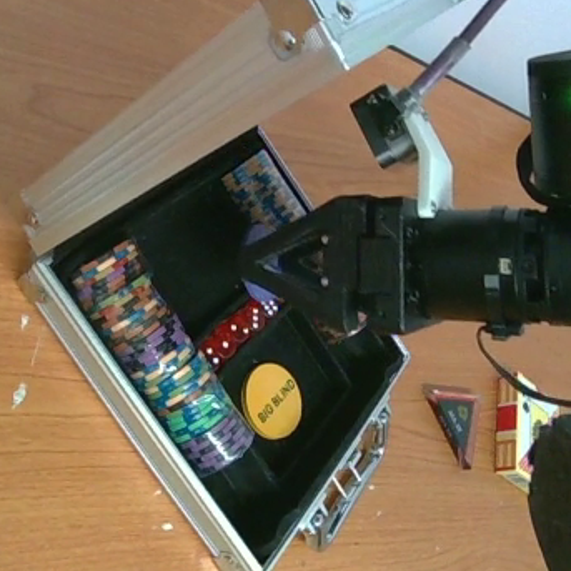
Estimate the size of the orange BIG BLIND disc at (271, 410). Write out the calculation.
True size ≈ 4.8 cm
Edge pixels: (271, 363), (271, 440)
Size in the image = 440 - 363 = 77 px
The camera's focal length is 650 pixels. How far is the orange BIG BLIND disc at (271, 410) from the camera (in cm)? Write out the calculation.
Distance from the camera = focal length · true size / size in the image = 650 · 4.8 / 77 = 40.5 cm
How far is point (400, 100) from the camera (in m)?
0.33
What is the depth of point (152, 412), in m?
0.35
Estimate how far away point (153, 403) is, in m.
0.34
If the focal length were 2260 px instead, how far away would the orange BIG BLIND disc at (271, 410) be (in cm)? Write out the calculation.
Distance from the camera = focal length · true size / size in the image = 2260 · 4.8 / 77 = 140.9 cm
